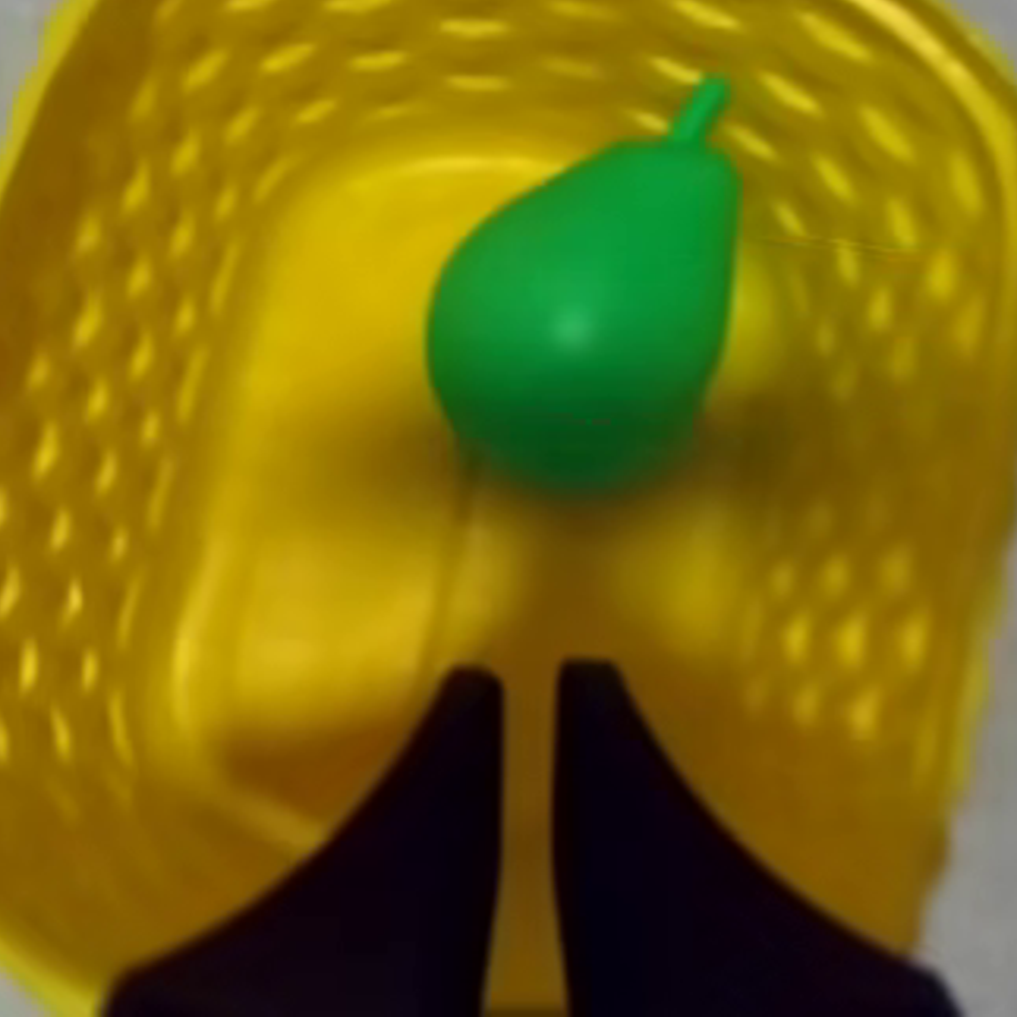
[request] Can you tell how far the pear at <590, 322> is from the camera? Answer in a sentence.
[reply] The z-distance from the camera to the pear at <590, 322> is 23.8 cm.
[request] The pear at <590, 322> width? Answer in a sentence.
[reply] Side to side, the width of the pear at <590, 322> is about 7.1 cm.
